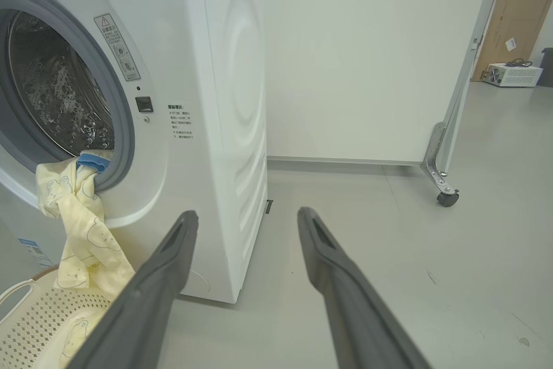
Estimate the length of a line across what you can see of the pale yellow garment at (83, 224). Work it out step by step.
Physical span ~ 25.6 cm
Edges: (70, 159), (95, 284)
Span in pixels = sqrt((95 - 70)**2 + (284 - 159)**2) = 127 px
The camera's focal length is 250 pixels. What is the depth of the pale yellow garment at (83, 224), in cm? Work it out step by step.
Distance from the camera = focal length * physical span / span in pixels = 250 * 25.6 / 127 = 50.4 cm
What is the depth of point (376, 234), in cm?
76.1
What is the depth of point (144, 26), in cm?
28.4
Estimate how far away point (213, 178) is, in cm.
38.4
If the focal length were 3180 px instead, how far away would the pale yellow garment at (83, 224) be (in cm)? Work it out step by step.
Distance from the camera = focal length * physical span / span in pixels = 3180 * 25.6 / 127 = 641.0 cm
